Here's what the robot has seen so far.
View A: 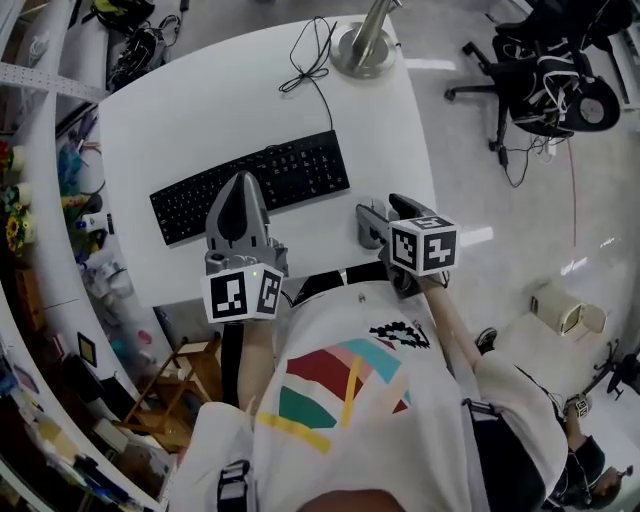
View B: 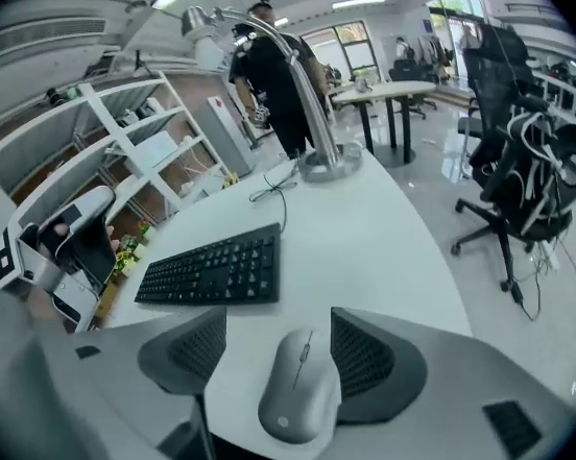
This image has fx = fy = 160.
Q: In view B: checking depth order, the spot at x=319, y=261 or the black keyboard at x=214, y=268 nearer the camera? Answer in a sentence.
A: The spot at x=319, y=261 is closer to the camera.
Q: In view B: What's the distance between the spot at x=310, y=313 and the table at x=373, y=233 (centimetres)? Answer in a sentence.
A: That's roughly 13.0 cm.
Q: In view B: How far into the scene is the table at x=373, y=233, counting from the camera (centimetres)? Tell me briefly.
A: 20.1 cm or so.
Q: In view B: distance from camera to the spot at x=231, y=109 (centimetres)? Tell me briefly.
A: 371.3 cm or so.
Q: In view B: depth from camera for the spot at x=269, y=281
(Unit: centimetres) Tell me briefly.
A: Around 19.5 cm.
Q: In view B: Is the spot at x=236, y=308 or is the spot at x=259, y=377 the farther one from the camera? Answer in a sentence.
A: The spot at x=236, y=308, it's more distant.
